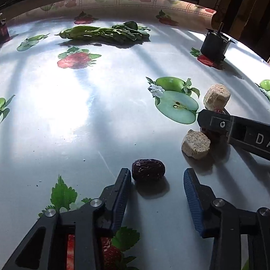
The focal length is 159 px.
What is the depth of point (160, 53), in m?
0.277
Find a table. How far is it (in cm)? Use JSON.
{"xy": [80, 117], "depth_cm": 15.2}
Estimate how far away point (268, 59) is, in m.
1.898
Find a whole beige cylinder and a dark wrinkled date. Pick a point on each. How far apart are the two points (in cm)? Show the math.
Whole beige cylinder: at (195, 143), depth ≈ 14.5 cm
Dark wrinkled date: at (148, 169), depth ≈ 12.0 cm
Difference across the image ≈ 4.6 cm
Depth difference = 14.5 − 12.0 = 2.5 cm
Total distance = √(difference across the image² + depth difference²) = √(4.6² + 2.5²) = 5.2 cm
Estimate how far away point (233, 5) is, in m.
0.895
